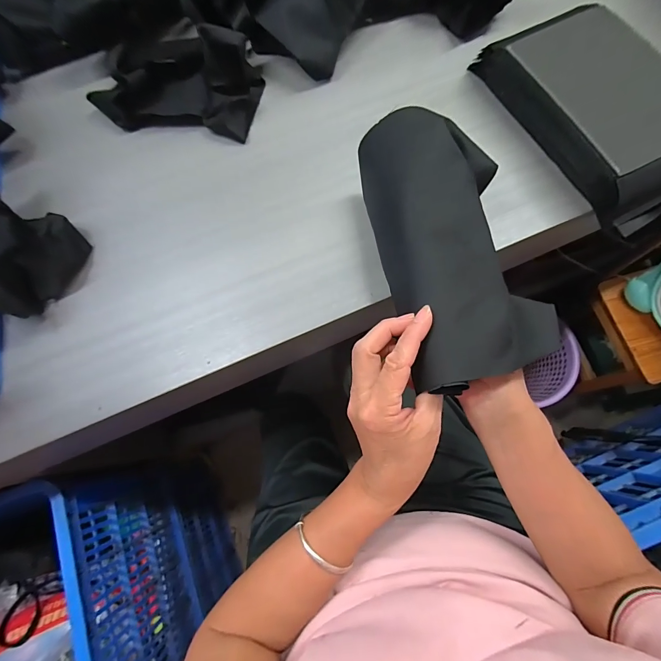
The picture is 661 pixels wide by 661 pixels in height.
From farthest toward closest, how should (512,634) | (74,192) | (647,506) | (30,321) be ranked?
(647,506), (74,192), (30,321), (512,634)

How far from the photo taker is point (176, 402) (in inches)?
18.84

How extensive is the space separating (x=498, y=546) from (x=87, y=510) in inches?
23.37

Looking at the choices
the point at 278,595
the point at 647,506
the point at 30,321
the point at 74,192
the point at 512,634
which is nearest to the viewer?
the point at 512,634

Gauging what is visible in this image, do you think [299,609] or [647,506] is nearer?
[299,609]

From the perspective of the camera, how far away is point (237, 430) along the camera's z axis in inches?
41.88

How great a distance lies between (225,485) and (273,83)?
3.299ft

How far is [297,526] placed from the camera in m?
0.312

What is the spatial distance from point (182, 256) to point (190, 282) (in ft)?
0.127

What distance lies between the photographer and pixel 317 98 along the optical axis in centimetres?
49.1

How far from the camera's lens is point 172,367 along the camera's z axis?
395mm

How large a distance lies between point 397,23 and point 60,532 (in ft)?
2.909

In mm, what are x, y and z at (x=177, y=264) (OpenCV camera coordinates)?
(-198, -86, 440)

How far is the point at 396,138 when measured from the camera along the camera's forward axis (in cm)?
34.3

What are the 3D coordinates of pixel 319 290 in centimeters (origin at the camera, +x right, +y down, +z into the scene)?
(-1.4, -5.0, 43.0)

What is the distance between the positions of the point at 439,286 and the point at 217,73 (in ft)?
1.444

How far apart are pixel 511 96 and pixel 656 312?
20.77 inches

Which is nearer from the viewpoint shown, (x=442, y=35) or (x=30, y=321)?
(x=30, y=321)

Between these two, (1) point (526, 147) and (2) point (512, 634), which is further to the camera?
(1) point (526, 147)

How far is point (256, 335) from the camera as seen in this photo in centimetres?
40.5

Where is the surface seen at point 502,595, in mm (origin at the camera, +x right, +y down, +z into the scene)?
(146, 224, 289)

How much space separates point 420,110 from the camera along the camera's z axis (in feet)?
1.133

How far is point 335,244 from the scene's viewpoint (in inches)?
17.59
